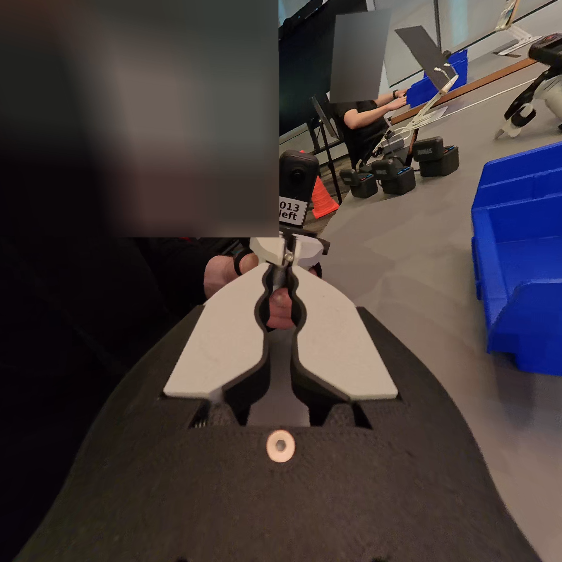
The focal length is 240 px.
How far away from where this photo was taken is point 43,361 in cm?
18.7

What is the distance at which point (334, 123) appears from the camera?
2.49 meters

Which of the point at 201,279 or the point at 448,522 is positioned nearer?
the point at 448,522

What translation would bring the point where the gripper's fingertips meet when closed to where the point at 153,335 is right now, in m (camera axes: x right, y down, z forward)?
(-0.156, 0.074, 0.144)

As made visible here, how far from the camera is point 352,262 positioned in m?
0.41

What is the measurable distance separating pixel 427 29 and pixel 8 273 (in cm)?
526.2

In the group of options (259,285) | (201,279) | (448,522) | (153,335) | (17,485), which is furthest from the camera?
(201,279)

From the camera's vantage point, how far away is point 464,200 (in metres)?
0.42

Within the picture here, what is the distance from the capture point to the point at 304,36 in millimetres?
2908

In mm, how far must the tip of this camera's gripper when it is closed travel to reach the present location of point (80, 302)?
206

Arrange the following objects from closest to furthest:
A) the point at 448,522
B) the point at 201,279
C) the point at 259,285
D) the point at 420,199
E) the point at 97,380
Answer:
1. the point at 448,522
2. the point at 259,285
3. the point at 97,380
4. the point at 201,279
5. the point at 420,199

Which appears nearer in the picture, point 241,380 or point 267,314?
point 241,380

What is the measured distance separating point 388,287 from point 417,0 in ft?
16.62

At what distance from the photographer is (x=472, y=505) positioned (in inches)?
1.78

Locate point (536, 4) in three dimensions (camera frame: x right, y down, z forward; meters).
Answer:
(3.109, -3.358, 2.864)

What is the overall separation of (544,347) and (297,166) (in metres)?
0.25

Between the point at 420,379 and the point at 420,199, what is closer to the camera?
the point at 420,379

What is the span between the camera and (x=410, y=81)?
12.034 feet

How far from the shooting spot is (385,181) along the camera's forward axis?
0.60 meters

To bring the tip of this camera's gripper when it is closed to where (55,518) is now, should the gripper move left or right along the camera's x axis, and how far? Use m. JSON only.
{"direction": "left", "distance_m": 0.042}

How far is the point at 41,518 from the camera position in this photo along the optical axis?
0.552ft

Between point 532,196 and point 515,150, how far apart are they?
1.271ft

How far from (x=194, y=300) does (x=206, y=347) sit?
12.28 inches

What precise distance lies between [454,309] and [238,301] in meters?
0.26

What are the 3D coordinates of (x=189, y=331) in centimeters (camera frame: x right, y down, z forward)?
(-3.2, 1.8, 8.3)

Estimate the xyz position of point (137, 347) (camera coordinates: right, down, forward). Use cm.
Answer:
(-16.1, 7.5, 26.5)

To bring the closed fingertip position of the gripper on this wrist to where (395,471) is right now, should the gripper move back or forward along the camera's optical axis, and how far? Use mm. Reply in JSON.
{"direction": "back", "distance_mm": 98}
